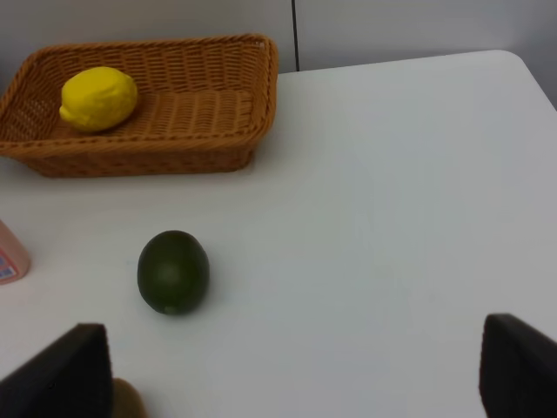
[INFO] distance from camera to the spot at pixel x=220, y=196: 0.530m.
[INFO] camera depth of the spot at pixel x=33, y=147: 0.498m.
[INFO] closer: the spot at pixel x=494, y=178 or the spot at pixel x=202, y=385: The spot at pixel x=202, y=385.
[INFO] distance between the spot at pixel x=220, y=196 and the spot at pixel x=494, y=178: 0.268m.
